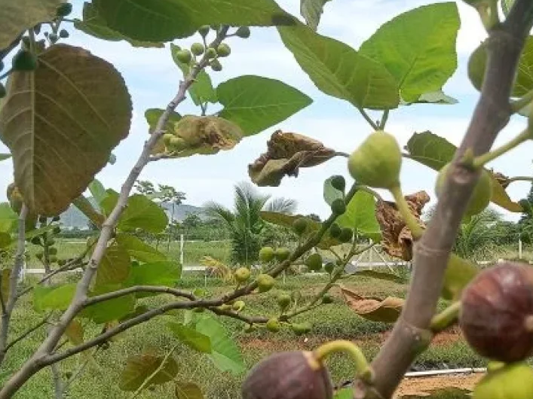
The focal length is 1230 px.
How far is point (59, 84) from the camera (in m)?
0.935
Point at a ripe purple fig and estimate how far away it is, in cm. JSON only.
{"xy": [510, 312], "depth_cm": 53.2}
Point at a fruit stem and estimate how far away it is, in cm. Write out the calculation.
Position in the image: (350, 351)
Endpoints: (323, 345), (374, 372)
Apparent span = √((374 - 323)² + (372 - 345)²) = 58 px
True span ≈ 2.6 cm
Depth = focal length · true span / apparent span = 1230 · 2.6 / 58 = 55.1 cm
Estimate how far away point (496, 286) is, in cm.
53.9
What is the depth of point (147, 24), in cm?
90.4
